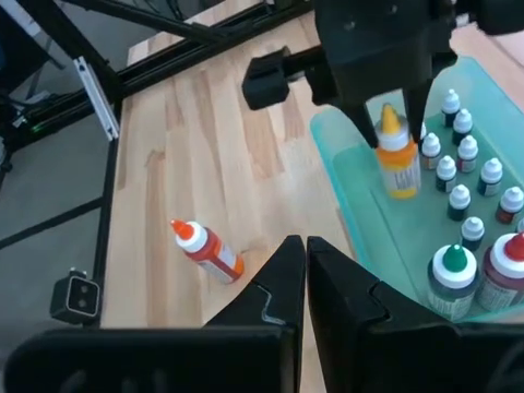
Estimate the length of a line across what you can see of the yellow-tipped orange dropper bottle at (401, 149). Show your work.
Physical size ~ 3.3 cm
Opposite edges: (376, 153), (417, 148)
Apparent size = sqrt((417 - 376)**2 + (153 - 148)**2) = 41 px
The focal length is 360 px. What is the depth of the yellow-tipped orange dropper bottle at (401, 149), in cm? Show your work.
Distance = focal length * physical size / apparent size = 360 * 3.3 / 41 = 29.0 cm
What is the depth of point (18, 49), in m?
2.868
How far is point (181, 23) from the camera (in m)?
0.617
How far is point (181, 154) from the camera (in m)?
0.554
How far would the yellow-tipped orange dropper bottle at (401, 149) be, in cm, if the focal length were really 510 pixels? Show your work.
Distance = focal length * physical size / apparent size = 510 * 3.3 / 41 = 41.0 cm
